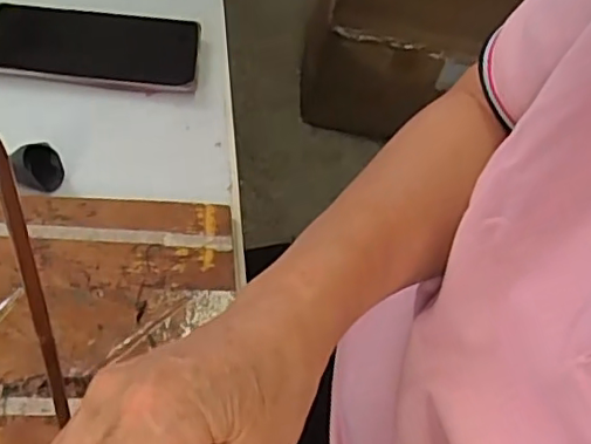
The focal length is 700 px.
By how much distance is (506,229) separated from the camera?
310mm

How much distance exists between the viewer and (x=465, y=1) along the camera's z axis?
4.361 ft

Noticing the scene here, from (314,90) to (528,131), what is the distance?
1.291 m

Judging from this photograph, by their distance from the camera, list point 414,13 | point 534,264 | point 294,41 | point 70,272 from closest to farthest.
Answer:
point 534,264 → point 70,272 → point 414,13 → point 294,41

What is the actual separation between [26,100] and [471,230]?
325 millimetres

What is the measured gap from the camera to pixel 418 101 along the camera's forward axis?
144.2 cm

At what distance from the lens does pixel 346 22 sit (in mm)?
1353

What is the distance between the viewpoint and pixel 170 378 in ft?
0.722

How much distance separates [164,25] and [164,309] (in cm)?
25.3

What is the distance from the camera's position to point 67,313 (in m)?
0.384

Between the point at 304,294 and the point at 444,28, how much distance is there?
1.185 metres

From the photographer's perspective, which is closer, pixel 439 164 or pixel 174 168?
pixel 439 164

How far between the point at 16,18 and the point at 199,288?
272 mm

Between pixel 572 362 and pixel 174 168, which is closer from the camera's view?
pixel 572 362

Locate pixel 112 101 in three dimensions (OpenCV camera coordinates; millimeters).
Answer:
(-133, -88, 496)

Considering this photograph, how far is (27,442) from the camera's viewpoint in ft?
1.120

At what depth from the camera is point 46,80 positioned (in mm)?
493

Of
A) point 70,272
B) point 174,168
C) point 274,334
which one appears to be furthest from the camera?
point 174,168

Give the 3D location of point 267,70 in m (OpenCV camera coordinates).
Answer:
(-0.068, -0.364, 1.681)

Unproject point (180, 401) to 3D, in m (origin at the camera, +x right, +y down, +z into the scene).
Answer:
(-0.035, 0.054, 0.213)

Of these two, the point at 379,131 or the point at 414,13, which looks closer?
the point at 414,13

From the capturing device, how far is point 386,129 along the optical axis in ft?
4.893

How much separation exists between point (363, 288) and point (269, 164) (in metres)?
1.203
